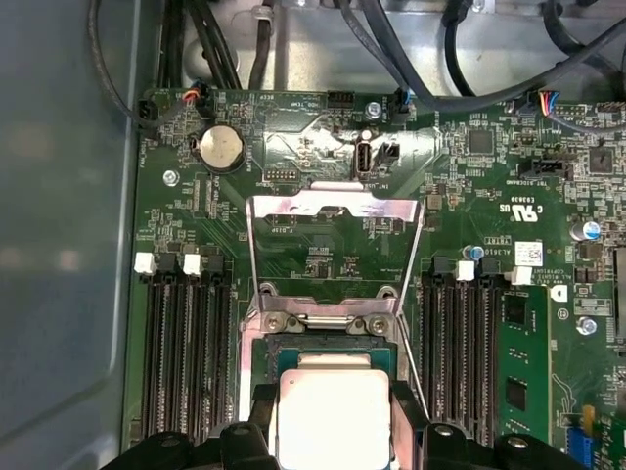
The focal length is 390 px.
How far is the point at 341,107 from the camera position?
185 mm

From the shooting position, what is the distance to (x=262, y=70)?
0.661 feet

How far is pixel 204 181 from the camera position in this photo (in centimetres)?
18.2

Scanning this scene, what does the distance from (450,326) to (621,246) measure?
0.091 meters

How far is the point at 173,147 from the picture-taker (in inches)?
7.20

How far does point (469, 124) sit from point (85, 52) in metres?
0.166

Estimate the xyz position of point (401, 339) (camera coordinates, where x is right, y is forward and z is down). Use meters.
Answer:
(0.041, 0.175, 0.045)

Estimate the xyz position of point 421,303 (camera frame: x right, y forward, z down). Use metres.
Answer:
(0.050, 0.177, 0.029)

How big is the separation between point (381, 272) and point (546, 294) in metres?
0.066

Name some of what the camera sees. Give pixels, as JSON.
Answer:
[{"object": "cpu cover", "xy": [337, 209]}]

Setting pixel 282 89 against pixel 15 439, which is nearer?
pixel 15 439

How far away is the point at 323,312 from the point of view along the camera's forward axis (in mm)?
171

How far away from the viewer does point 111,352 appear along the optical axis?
0.167 meters

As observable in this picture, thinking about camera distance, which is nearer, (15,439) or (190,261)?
(15,439)

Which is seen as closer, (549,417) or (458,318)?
(549,417)

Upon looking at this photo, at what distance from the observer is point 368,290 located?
17.8cm

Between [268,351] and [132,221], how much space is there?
0.286 ft

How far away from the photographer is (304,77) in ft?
0.659
